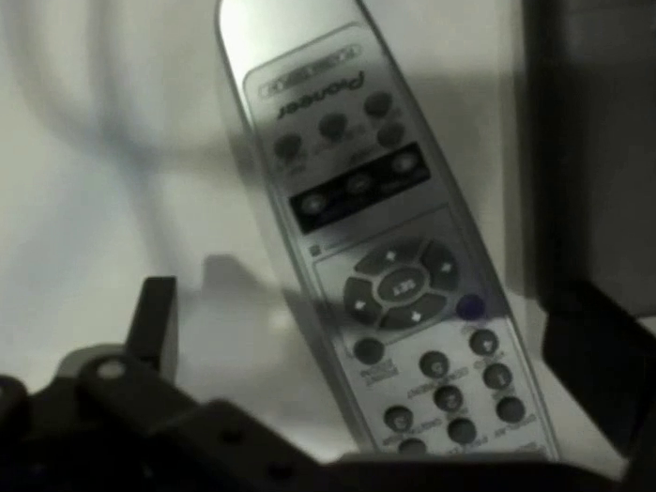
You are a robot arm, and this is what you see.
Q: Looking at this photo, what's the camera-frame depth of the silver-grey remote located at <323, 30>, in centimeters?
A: Somewhere near 18.2 cm.
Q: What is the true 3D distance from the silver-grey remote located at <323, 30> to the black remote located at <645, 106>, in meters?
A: My estimate is 0.082 m.
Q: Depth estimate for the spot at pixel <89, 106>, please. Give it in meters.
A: The camera is 0.181 m from the spot at pixel <89, 106>.
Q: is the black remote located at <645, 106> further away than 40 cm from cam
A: Nope
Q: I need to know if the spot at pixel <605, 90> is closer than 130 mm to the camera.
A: Nope
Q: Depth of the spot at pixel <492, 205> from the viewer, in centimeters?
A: Depth: 20.1 cm.
